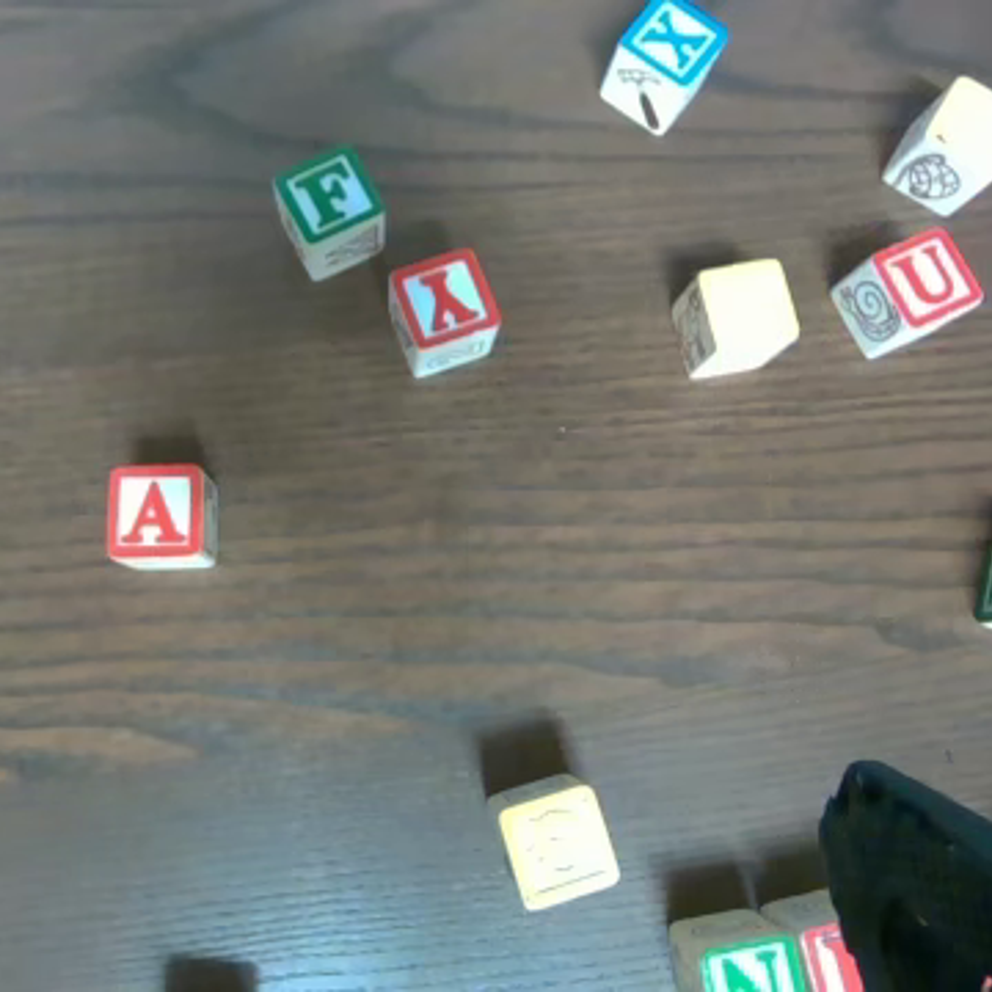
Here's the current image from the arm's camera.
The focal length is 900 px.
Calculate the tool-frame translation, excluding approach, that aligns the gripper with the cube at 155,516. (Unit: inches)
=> Move 2.9 inches left and 2.3 inches down.
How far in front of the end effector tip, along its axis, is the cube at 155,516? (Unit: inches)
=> It's 7.2 inches.
